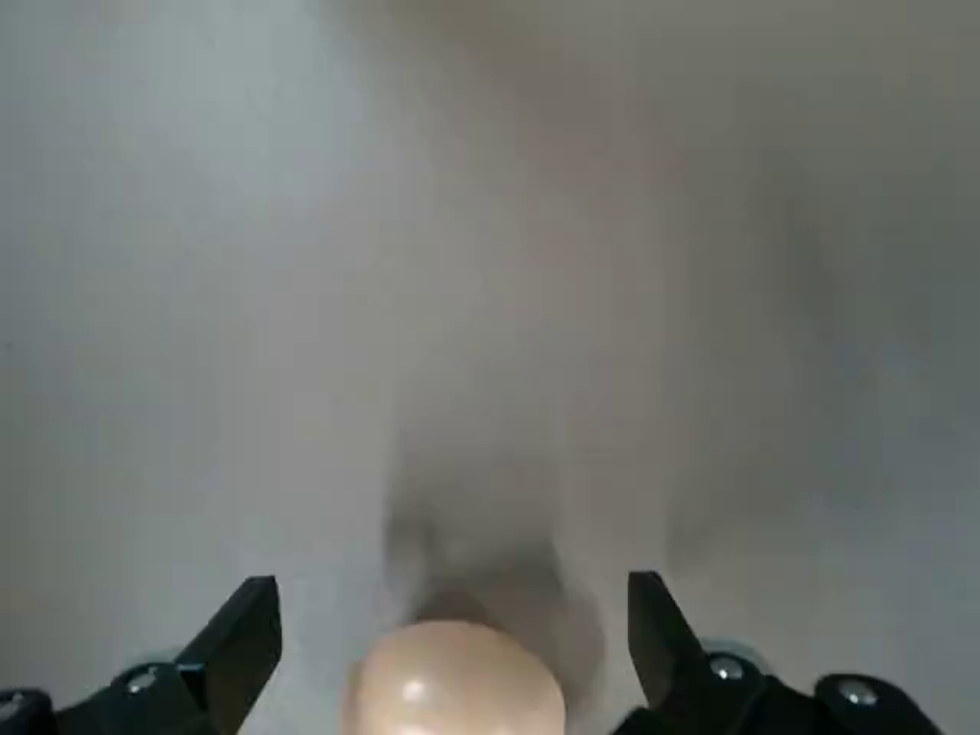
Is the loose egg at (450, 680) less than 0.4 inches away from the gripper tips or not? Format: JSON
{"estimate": false}
